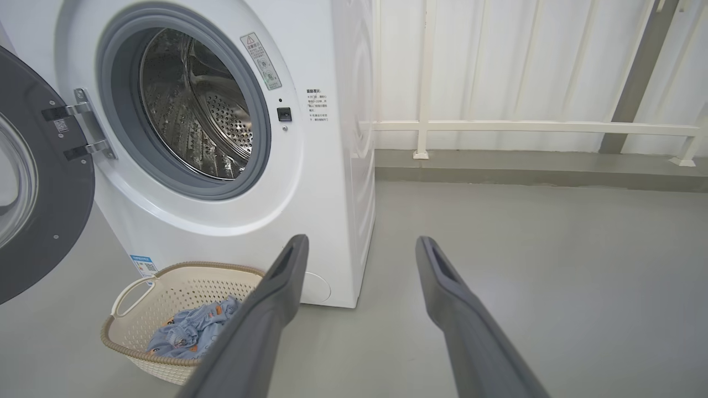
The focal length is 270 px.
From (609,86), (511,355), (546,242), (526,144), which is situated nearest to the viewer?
(511,355)

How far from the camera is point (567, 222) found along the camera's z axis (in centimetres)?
87.1

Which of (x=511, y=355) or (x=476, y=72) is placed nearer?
(x=511, y=355)

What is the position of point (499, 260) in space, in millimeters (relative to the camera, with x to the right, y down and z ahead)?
(402, 173, 745)

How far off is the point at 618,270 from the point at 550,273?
18.1cm

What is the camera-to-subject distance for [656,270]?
65.9cm

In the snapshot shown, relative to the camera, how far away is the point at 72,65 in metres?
0.441

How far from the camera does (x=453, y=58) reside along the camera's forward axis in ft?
3.592

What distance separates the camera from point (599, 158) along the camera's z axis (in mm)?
1141

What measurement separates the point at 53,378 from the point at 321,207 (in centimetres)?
65.7

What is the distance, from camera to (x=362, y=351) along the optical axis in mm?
544

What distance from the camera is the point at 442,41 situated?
1.074 m

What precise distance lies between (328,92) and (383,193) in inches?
30.47

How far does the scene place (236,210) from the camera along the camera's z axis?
543 mm

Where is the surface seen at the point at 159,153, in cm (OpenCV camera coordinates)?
(-38.9, -8.8, 55.1)

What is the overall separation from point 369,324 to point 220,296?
344 mm

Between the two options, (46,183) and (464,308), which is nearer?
(464,308)

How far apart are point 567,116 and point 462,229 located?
2.317ft

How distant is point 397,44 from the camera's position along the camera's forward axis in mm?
1098

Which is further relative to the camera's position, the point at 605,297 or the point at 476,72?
the point at 476,72

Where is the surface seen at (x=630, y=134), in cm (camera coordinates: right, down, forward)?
(120.2, -27.0, 112.8)

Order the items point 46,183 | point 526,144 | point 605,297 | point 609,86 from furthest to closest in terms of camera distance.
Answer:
point 526,144, point 609,86, point 605,297, point 46,183

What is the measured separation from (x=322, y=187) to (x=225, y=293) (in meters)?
0.373
